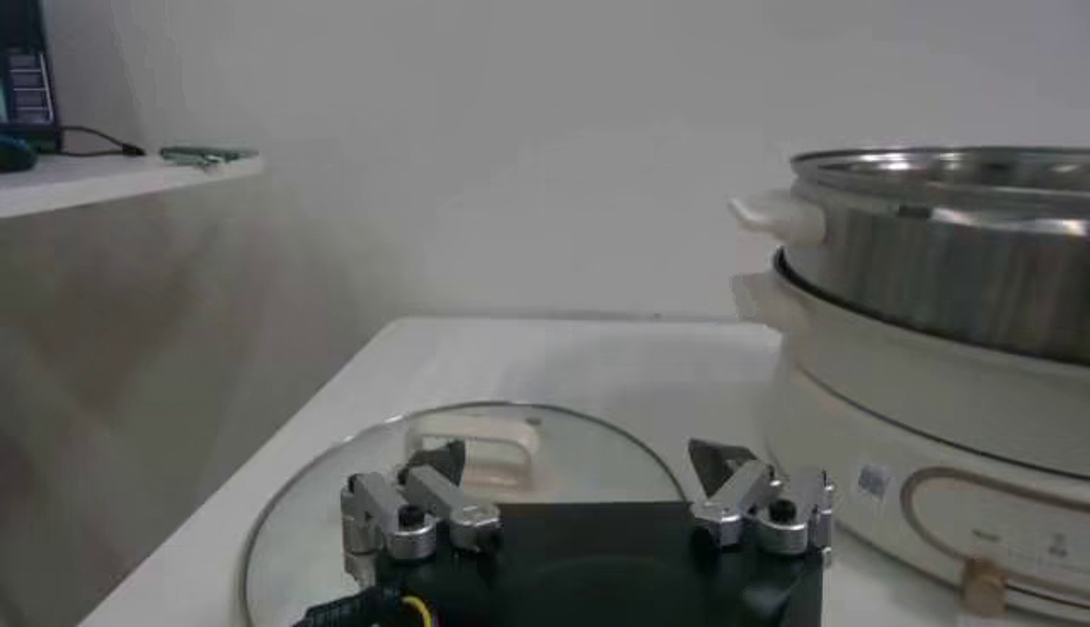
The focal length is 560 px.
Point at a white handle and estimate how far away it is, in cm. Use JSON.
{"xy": [774, 213], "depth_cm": 33.7}
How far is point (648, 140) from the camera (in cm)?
63.5
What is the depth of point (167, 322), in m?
0.789
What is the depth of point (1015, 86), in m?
0.575
